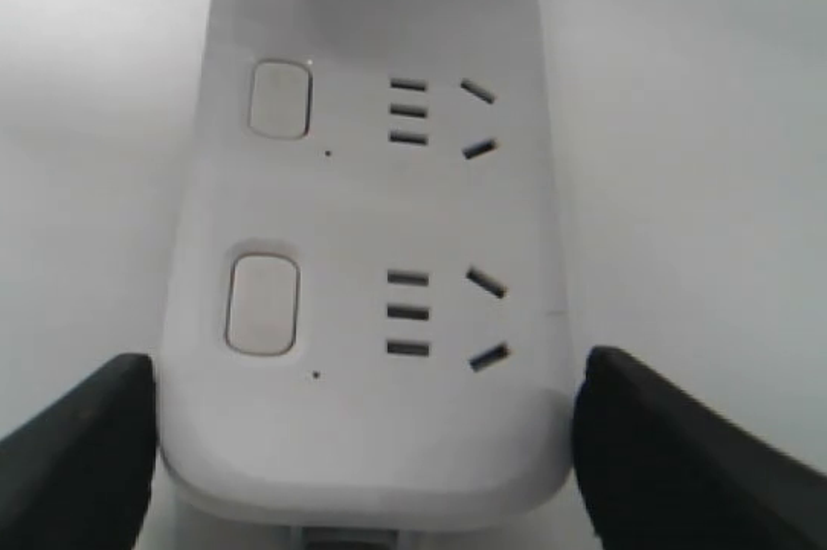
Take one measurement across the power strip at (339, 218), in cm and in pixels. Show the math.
Actual size ≈ 6.4 cm
Opposite edges: (182, 218), (554, 218)
Apparent size = 554 − 182 = 372 px
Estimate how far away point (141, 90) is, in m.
0.176
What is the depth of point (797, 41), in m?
0.222
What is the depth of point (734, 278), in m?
0.184
